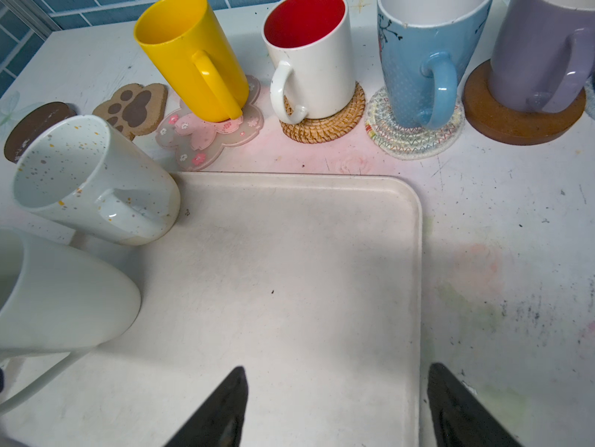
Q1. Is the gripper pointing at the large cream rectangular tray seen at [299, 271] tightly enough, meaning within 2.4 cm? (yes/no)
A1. No

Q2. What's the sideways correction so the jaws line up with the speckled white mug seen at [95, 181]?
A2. 18.9 cm to the left

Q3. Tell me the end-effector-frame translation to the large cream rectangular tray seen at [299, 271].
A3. 3.2 cm to the left, 5.0 cm down, 13.4 cm forward

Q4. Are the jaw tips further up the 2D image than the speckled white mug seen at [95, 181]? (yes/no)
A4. No

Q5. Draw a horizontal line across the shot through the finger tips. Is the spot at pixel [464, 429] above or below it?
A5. Below

